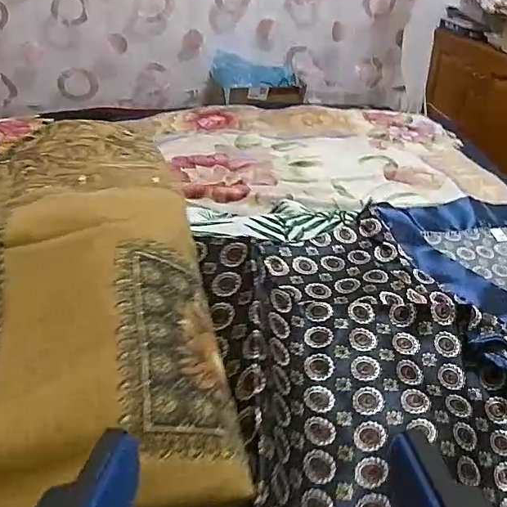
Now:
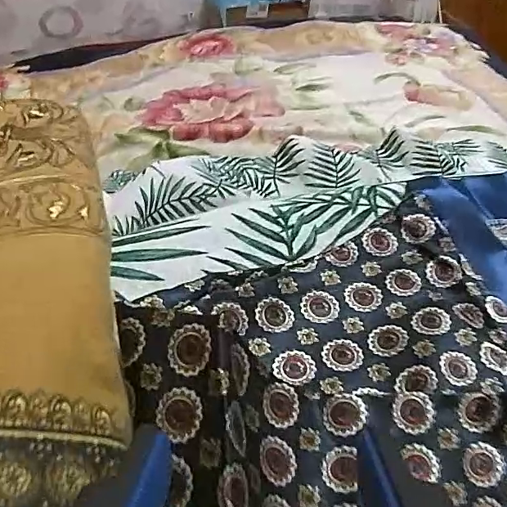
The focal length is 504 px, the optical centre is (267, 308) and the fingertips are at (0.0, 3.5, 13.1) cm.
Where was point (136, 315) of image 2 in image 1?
[201, 239]
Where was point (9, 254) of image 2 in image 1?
[134, 192]
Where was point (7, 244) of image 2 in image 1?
[130, 189]
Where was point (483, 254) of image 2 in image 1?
[414, 247]
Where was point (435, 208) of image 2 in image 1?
[383, 216]
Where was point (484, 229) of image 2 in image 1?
[417, 234]
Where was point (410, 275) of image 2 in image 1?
[364, 253]
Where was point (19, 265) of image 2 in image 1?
[142, 197]
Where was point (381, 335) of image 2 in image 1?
[343, 283]
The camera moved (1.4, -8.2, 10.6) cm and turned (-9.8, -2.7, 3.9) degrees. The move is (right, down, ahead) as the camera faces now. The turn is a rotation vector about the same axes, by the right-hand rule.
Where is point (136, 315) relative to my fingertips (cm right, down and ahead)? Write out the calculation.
In image 1: (201, 239)
Lens distortion: small
Without the rotation = (201, 239) rotated by (9.8, 2.7, -3.9) degrees = (215, 153)
Shift in y = 153 - 315 = -162 px
Pixels from centre = 153 - 308 = -155 px
Depth = (focal length · move down - pixels from centre · move ahead) / shift = (504 · (-8.2) - (-155) · 10.6) / (-162) = (-4132.8 - (-1643)) / (-162) = -2489.8 / (-162) = 15.4 cm
Right of the camera = (x - centre x) · depth / focal length = (136 - 267) · 15.4 / 504 = -4.0 cm
Down from the camera = (y - centre y) · depth / focal length = (315 - 308) · 15.4 / 504 = 0.2 cm
Offset = (right, down, depth) - fingertips = (-4.0, 0.2, 15.4) - (0.0, 3.5, 13.1) = (-4.0, -3.3, 2.3) cm
Is that point where the fingertips would close? no
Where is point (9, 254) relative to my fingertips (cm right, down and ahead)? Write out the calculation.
In image 1: (134, 192)
Lens distortion: large, but it mostly cancels out here
Without the rotation = (134, 192) rotated by (9.8, 2.7, -3.9) degrees = (142, 108)
Shift in y = 108 - 254 = -146 px
Pixels from centre = 108 - 308 = -200 px
Depth = (focal length · move down - pixels from centre · move ahead) / shift = (504 · (-8.2) - (-200) · 10.6) / (-146) = (-4132.8 - (-2120)) / (-146) = -2012.8 / (-146) = 13.8 cm
Right of the camera ≈ -7.8 cm
Down from the camera ≈ -1.6 cm
Offset = (right, down, depth) - fingertips = (-7.8, -1.6, 13.8) - (0.0, 3.5, 13.1) = (-7.8, -5.1, 0.7) cm
Is that point where the fingertips would close? no
